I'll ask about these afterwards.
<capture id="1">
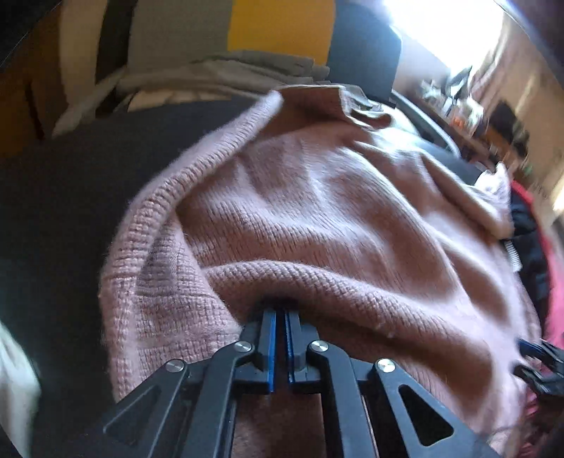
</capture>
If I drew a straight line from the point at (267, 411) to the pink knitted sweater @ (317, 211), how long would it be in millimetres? 124 mm
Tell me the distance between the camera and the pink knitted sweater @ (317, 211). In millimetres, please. 145 mm
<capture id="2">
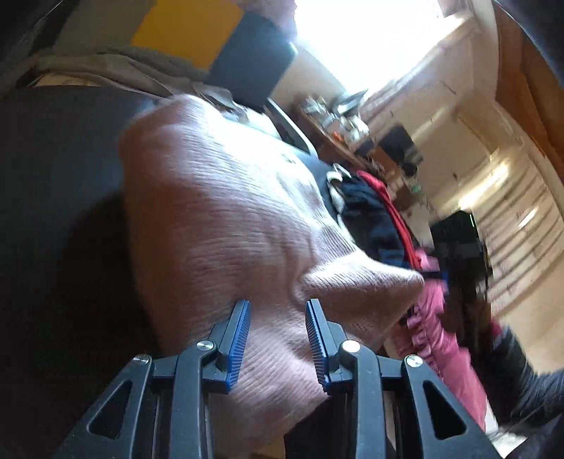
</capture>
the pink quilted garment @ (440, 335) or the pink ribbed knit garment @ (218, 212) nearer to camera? the pink ribbed knit garment
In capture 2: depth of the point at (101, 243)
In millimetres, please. 133 mm
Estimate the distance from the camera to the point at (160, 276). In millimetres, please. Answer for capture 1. 98 mm
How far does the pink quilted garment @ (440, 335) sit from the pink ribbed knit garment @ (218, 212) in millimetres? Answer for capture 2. 1175 mm
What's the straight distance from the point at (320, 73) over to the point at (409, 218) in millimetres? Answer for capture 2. 2196 mm
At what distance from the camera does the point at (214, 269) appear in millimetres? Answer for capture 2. 116 mm
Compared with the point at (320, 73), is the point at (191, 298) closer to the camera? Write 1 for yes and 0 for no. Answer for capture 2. 1
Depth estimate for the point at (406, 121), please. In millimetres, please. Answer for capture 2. 1937 mm
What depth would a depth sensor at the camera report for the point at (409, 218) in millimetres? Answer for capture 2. 2541 mm
